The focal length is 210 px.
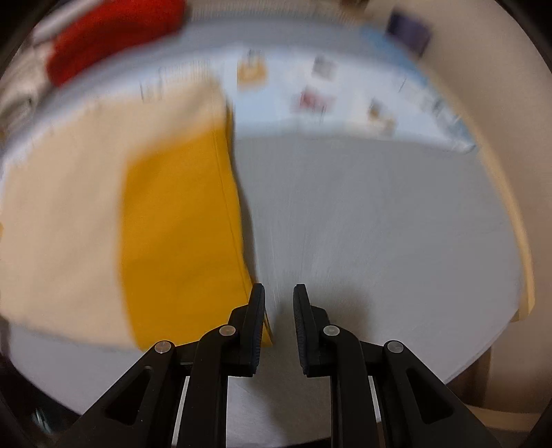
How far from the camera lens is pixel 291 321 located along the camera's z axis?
0.20m

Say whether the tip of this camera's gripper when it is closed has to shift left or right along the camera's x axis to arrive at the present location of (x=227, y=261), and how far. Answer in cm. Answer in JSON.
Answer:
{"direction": "left", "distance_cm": 4.4}

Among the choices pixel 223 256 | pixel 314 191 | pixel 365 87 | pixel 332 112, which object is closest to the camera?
pixel 223 256

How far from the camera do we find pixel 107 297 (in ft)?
0.55

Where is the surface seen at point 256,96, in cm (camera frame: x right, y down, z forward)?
(-3.2, -22.5, 29.6)

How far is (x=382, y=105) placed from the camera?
32.2cm

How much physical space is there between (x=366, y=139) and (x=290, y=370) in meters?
0.32

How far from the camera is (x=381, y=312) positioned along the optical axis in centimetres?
20.4

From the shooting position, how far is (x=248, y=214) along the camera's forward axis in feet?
0.74

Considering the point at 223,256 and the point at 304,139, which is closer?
the point at 223,256

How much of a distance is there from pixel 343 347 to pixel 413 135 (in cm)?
39.8

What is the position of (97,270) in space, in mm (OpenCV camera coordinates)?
(-203, 41, 175)

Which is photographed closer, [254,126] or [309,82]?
[254,126]

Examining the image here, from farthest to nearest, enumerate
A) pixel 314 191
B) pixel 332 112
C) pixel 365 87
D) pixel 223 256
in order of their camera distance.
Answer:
pixel 365 87 → pixel 332 112 → pixel 314 191 → pixel 223 256

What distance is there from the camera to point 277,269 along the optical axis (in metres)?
0.21

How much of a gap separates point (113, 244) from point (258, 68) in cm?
40.2

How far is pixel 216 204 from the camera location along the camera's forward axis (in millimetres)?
198

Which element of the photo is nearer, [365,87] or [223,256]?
[223,256]

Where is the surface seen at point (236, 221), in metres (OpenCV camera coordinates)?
(-0.037, -0.012, 0.194)

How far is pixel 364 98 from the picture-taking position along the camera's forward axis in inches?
12.75

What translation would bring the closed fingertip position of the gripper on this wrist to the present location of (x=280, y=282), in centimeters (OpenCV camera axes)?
(0.3, 1.2, 7.7)

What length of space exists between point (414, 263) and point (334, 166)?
0.16 metres

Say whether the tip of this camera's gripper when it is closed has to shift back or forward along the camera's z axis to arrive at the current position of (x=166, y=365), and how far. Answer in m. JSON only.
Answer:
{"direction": "back", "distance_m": 0.072}

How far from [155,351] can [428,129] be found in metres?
0.52

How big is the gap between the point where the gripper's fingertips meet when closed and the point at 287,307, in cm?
7.9

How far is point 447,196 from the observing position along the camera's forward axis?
0.27m

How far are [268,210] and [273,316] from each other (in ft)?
0.36
